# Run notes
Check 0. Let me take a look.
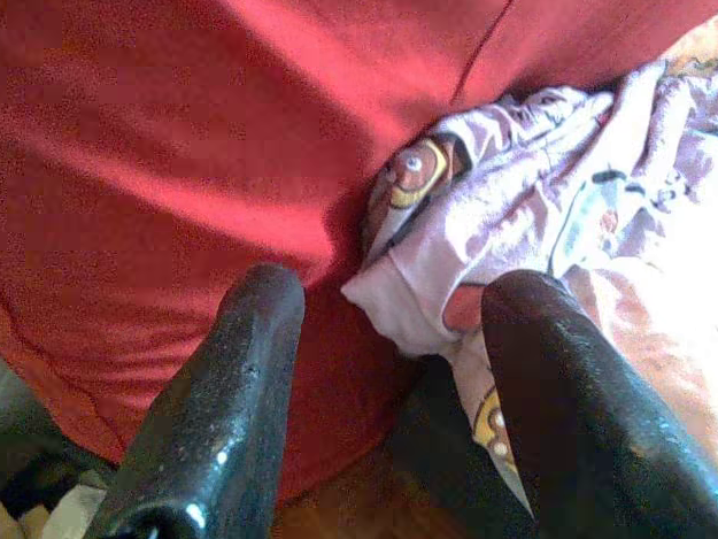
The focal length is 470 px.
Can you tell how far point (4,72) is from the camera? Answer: About 133 millimetres from the camera.
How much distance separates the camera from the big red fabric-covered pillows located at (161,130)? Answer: It's 172 millimetres away.
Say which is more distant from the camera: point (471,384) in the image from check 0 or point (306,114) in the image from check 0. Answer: Point (471,384) in the image from check 0 sits farther back.
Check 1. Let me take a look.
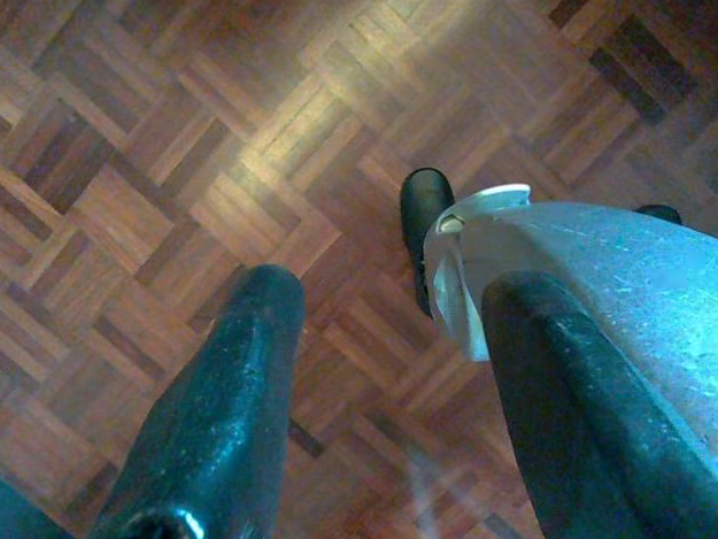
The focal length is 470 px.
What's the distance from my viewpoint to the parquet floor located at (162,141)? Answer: That's 617 millimetres.
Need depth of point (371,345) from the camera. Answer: It's about 657 millimetres away.
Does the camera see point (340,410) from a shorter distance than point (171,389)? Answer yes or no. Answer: No.
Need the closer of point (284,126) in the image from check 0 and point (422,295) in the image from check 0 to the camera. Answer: Point (284,126) in the image from check 0 is closer to the camera.
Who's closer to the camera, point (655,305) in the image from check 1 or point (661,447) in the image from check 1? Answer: Closer: point (661,447) in the image from check 1
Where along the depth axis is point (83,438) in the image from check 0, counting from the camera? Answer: It's about 394 millimetres away.
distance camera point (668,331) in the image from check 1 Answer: Around 103 millimetres.
